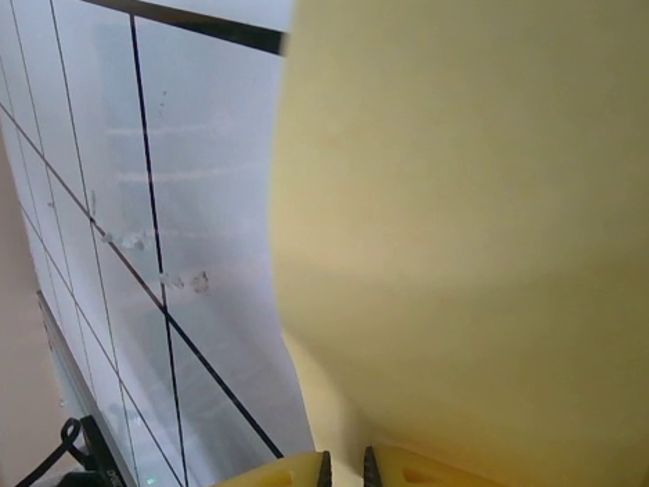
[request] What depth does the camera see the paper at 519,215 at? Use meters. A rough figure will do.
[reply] 0.06 meters
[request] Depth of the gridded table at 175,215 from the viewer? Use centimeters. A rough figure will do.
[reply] 16 centimeters
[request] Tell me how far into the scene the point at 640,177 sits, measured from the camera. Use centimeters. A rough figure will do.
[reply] 5 centimeters
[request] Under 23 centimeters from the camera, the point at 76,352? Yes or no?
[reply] no
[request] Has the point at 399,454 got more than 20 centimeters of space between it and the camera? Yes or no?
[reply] no
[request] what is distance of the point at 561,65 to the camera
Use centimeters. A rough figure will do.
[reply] 5 centimeters
